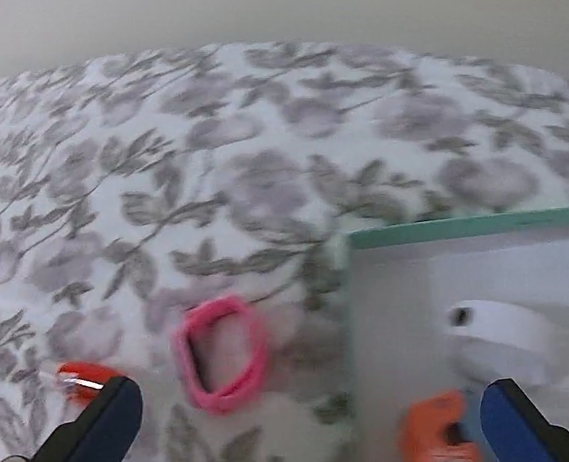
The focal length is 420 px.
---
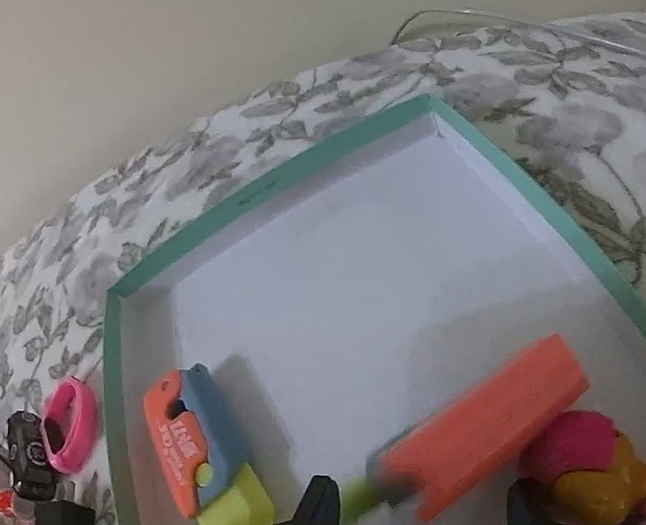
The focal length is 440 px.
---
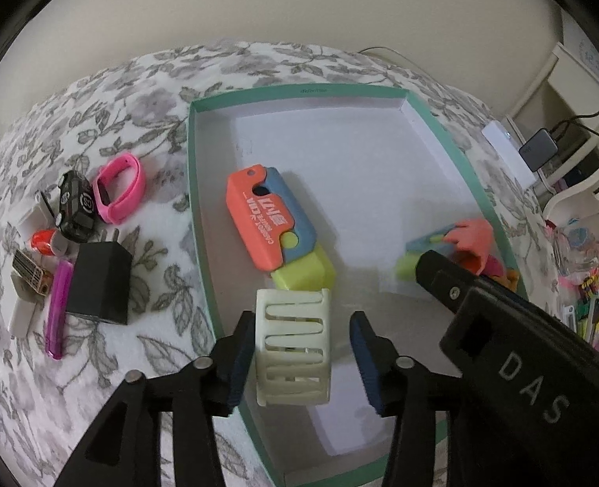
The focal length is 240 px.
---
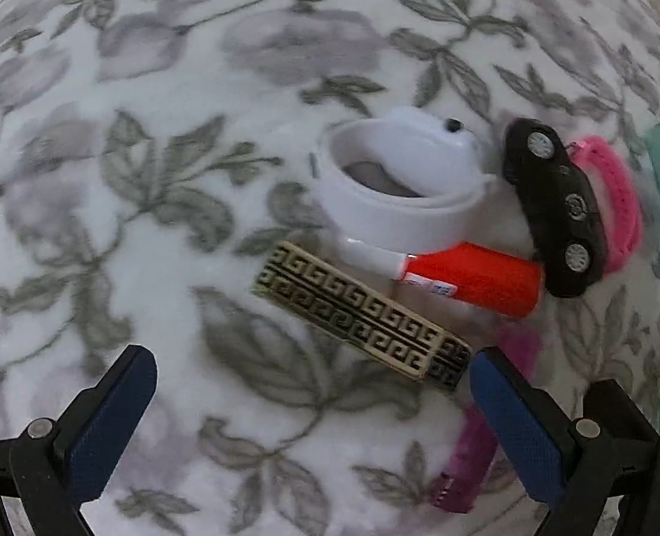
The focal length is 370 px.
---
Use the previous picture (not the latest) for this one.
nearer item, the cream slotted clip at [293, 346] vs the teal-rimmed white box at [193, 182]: The cream slotted clip.
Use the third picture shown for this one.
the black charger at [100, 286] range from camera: 10.6 centimetres.
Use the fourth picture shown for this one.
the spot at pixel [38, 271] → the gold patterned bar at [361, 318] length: 13.4 centimetres.
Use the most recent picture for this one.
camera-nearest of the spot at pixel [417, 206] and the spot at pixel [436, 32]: The spot at pixel [417, 206].
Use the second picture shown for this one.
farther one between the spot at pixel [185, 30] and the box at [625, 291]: The spot at pixel [185, 30].
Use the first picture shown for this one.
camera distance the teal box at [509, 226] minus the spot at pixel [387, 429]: 2.9 centimetres.
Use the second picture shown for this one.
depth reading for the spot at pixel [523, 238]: 18.7 centimetres.
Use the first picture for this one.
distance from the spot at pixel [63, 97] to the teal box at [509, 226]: 51.1 centimetres.
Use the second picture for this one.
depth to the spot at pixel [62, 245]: 42.9 centimetres.
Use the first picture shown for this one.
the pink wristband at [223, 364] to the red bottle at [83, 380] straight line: 8.6 centimetres.
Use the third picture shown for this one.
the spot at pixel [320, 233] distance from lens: 16.1 centimetres.
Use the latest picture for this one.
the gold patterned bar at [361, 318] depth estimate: 11.9 centimetres.
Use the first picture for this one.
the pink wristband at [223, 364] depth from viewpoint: 21.9 centimetres.
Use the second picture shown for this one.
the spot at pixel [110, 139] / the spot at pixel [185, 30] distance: 16.3 centimetres.
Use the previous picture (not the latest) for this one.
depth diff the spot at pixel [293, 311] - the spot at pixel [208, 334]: -3.7 centimetres.
